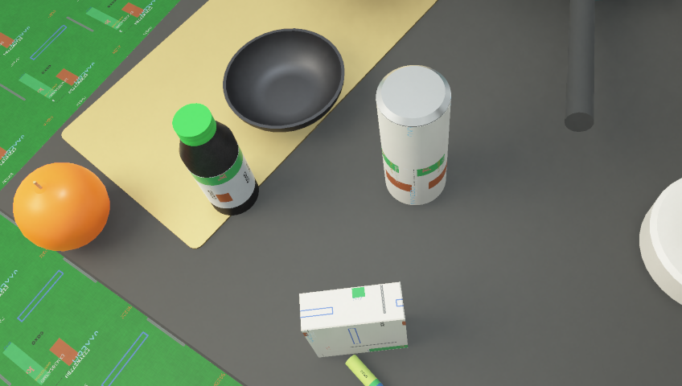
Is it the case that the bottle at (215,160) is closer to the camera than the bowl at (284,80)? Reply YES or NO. YES
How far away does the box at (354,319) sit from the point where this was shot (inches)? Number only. 17.0
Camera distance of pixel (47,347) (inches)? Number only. 59.6
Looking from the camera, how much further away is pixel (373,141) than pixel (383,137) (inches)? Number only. 4.3
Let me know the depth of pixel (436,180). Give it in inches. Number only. 20.5
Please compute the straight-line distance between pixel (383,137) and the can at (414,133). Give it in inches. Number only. 1.5
